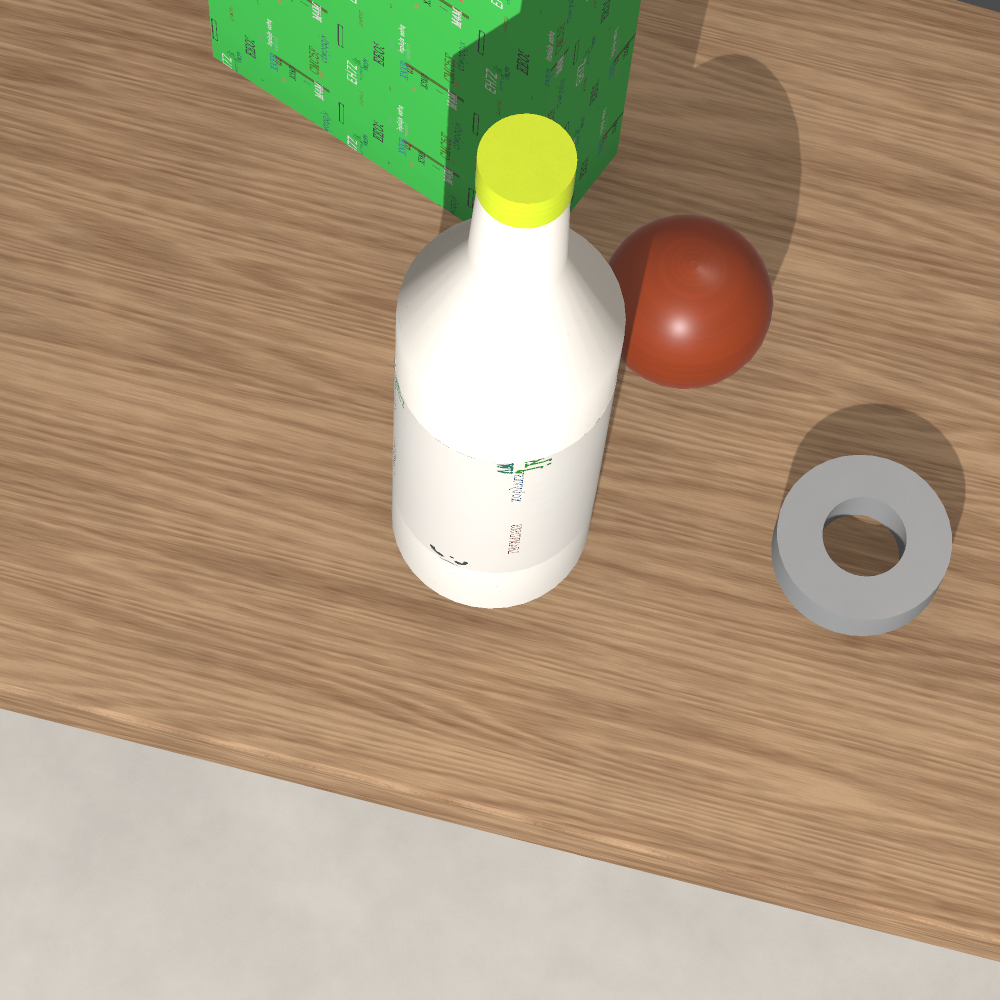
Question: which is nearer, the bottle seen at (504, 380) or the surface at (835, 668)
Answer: The nearer one is the bottle seen at (504, 380).

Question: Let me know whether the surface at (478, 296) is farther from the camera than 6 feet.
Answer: No

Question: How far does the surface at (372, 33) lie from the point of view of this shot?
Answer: I'd estimate 4.0 feet.

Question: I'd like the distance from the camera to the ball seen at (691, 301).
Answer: I'd estimate 4.0 feet.

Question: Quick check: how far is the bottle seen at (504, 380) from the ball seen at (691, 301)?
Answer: Around 0.6 feet, point to point.

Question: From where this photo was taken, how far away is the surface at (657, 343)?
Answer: Roughly 4.1 feet from the viewpoint.

